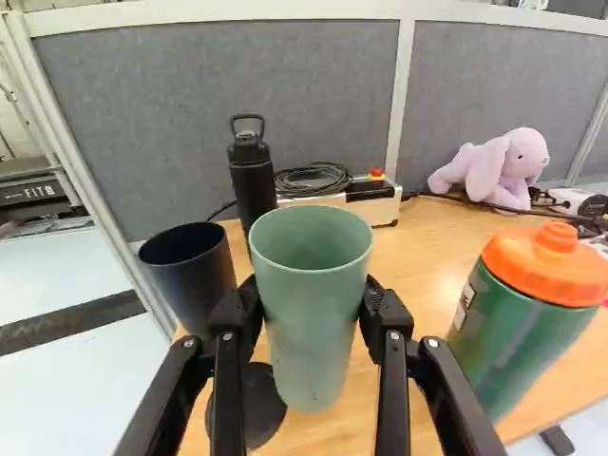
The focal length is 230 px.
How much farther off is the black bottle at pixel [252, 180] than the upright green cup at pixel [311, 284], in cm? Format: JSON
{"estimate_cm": 25.4}
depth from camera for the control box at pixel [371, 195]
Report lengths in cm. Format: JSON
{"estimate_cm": 53.6}
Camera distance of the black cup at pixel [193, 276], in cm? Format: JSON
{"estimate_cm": 22.9}
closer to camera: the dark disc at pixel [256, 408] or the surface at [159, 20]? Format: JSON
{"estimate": "dark disc at pixel [256, 408]"}
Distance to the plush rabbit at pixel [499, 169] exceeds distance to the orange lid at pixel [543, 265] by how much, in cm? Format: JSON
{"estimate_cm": 41.6}
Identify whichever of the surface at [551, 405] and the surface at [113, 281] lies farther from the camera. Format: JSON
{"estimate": "surface at [113, 281]"}
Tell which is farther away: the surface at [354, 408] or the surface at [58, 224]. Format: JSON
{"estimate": "surface at [58, 224]"}
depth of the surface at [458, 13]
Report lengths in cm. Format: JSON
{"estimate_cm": 56.7}
